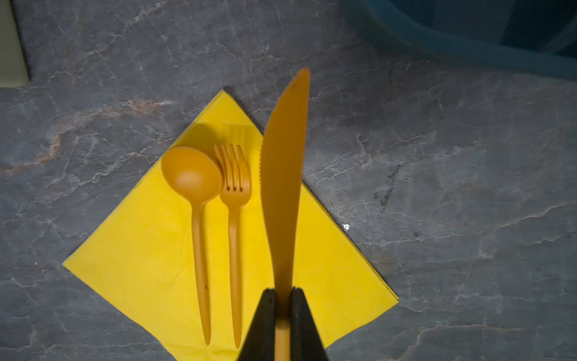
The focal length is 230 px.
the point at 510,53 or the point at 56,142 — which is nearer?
the point at 510,53

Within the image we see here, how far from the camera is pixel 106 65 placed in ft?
0.480

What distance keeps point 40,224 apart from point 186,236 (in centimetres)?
12.8

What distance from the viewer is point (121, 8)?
13.6 cm

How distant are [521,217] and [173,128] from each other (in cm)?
25.2

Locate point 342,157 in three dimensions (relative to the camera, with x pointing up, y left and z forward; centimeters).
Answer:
(1.5, -3.7, 15.9)

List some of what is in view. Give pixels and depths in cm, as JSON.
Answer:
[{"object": "paper napkin", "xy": [150, 257], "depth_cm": 18.9}, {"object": "fork", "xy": [234, 186], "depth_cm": 16.2}, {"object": "spoon", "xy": [191, 176], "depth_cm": 15.2}, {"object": "knife", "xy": [282, 186], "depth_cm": 7.5}]

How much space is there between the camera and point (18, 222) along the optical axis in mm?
187

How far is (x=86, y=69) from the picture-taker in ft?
0.483

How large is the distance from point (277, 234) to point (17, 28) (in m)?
0.214

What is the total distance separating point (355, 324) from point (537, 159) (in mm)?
173

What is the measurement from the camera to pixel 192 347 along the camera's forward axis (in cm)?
21.7

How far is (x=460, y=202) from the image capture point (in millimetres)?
166

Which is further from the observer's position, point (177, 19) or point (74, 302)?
point (74, 302)

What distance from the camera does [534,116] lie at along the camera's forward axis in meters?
0.147

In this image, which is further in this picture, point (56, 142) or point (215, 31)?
point (56, 142)

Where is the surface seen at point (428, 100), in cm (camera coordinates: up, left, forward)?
(4.8, -8.8, 14.6)

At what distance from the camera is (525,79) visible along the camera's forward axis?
14.1 centimetres
